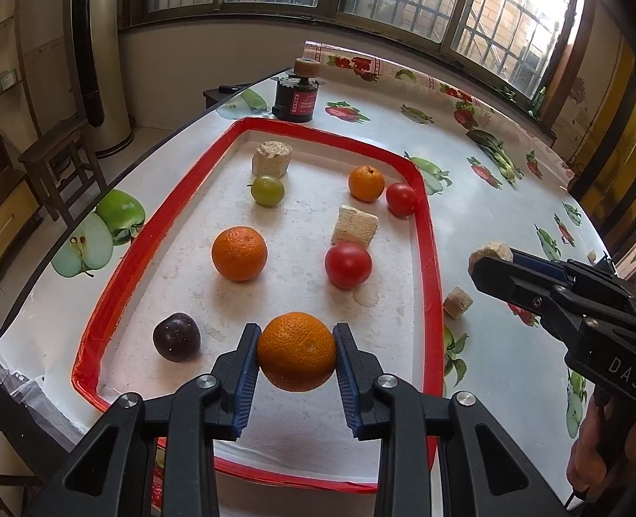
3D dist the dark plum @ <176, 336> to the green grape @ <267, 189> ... 133mm
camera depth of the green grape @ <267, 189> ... 207mm
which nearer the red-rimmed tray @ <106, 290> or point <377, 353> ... the red-rimmed tray @ <106, 290>
